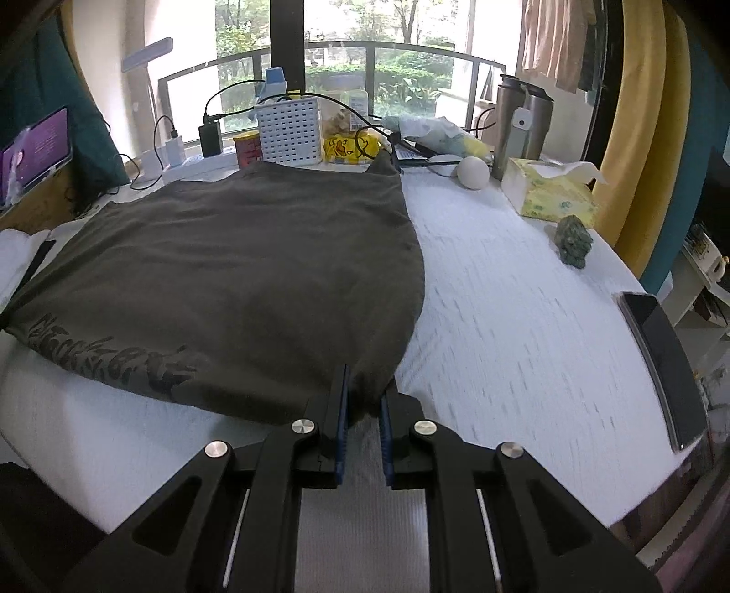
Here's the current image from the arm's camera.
The scene depth at pixel (312, 421) is 0.079m.
The camera is separated from pixel (485, 85) by 1.454m.
For pixel (479, 163) versus pixel (308, 267), the deeper object is pixel (479, 163).
Pixel (446, 183) lies at roughly 0.344m from the camera.
distance from pixel (485, 85) to pixel (543, 244) is roughly 2.073m
Relative to the camera, pixel (300, 239) sits at a depth of 0.227m.
As the crow flies, pixel (446, 183) to pixel (308, 267) is 0.250m.
